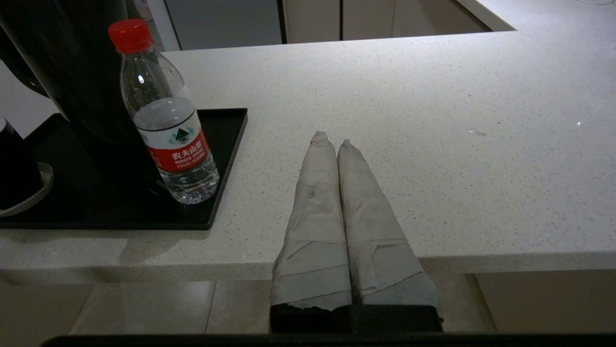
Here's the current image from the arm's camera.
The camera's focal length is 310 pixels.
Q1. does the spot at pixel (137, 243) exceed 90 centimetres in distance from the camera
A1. no

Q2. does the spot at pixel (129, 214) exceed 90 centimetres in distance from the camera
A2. no

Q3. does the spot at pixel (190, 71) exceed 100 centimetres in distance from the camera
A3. no

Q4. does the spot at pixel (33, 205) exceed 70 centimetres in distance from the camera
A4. no

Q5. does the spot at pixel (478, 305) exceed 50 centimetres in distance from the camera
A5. yes

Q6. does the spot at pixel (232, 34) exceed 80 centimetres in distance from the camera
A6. yes

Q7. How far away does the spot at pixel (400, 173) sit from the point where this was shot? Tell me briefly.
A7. The depth is 41.1 centimetres.

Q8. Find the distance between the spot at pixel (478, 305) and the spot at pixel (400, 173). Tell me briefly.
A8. The distance is about 90.3 centimetres.

